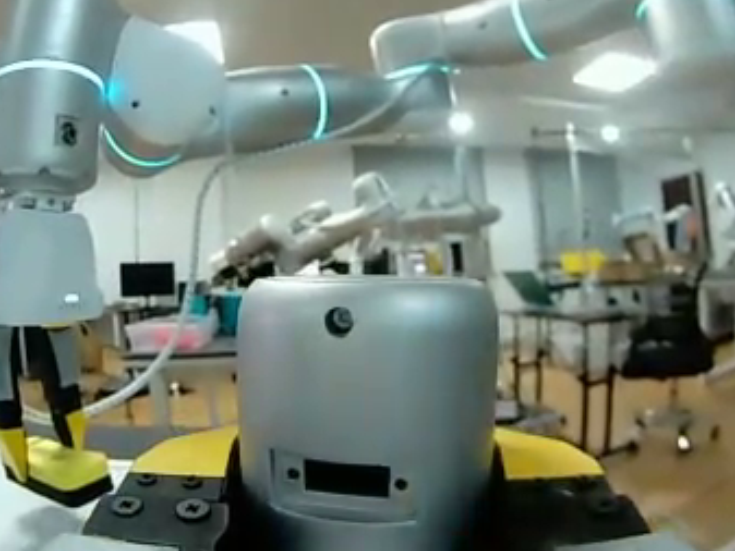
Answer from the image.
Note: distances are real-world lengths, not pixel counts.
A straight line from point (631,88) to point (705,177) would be one hundred thirty-seven centimetres long.
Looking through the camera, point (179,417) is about two hundred ninety centimetres away.
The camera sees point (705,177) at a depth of four hundred seven centimetres.
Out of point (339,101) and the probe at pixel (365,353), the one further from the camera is point (339,101).
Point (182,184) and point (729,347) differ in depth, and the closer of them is point (729,347).
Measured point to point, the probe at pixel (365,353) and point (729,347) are four hundred forty-one centimetres apart.
